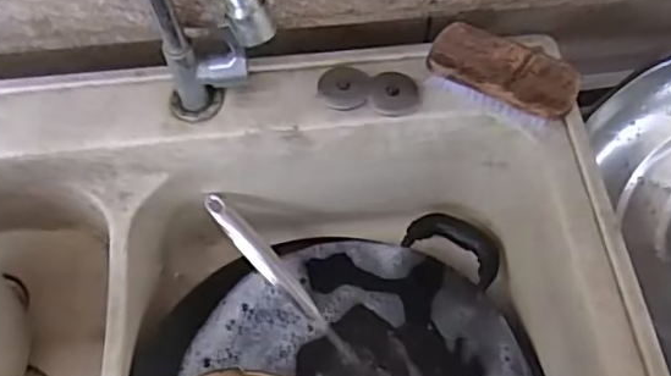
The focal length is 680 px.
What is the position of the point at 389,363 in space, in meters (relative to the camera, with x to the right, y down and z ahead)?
(0.051, 0.165, 0.650)

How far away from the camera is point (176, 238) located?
73.6cm

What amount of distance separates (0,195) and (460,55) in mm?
449

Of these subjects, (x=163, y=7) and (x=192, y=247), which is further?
(x=192, y=247)

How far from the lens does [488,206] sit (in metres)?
0.71

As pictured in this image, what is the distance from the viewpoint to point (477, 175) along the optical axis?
698mm

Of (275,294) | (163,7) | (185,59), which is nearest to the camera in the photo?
(163,7)

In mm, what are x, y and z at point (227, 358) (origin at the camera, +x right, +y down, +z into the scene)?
(-101, 161, 657)

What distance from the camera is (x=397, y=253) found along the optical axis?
702 mm

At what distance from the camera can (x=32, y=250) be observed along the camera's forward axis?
68.7 centimetres

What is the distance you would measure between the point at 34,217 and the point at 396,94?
1.239 ft

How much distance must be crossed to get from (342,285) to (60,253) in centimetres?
28.3

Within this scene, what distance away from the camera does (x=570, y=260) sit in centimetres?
55.4

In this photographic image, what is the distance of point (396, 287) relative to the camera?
0.68m

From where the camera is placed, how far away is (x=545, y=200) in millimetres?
593

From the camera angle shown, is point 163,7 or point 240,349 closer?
point 163,7

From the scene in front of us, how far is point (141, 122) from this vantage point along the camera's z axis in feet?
1.99

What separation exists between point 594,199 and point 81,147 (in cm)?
43.8

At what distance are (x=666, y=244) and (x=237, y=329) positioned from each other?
41.4cm

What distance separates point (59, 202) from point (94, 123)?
0.13m

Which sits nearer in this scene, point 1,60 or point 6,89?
point 6,89

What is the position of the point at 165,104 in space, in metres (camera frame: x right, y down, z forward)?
(-0.151, -0.075, 0.614)

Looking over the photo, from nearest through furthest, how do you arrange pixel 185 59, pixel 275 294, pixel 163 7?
1. pixel 163 7
2. pixel 185 59
3. pixel 275 294
